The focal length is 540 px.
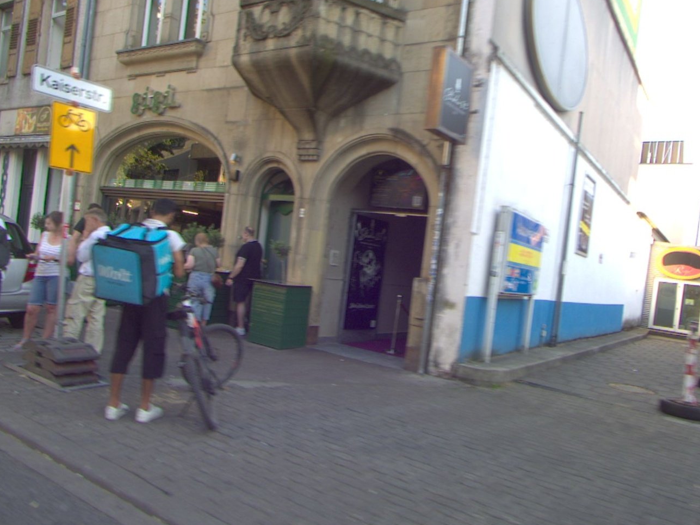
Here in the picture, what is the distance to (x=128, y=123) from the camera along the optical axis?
12.3 metres

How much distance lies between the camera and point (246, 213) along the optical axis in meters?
10.1

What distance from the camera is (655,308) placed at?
21.4 meters

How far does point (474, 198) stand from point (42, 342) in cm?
574

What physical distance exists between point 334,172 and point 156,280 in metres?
5.07

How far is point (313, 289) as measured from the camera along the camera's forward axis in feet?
29.5

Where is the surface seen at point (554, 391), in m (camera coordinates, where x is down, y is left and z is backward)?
(1.69, -2.77, -6.98)

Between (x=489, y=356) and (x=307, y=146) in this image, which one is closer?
(x=489, y=356)

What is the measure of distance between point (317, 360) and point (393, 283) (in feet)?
11.5

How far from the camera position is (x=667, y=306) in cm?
2111

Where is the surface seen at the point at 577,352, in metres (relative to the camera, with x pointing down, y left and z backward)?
(1.75, -4.58, -10.36)

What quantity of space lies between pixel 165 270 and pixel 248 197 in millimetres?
5719

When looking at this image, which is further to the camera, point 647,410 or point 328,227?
point 328,227

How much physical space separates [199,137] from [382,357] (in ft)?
18.6

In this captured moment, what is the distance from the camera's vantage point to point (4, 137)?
15347mm

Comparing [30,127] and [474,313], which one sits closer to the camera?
[474,313]

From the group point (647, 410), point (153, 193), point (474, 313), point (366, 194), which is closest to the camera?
point (647, 410)

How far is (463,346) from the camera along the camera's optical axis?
23.9 ft

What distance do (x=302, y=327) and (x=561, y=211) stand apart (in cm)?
578

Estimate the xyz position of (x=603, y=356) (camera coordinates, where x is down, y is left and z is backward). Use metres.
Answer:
(2.02, -5.65, -11.39)

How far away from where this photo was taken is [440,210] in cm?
754

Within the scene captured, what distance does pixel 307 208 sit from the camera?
9.09 m

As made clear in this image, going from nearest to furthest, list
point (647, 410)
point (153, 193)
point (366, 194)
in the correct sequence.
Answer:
point (647, 410), point (366, 194), point (153, 193)
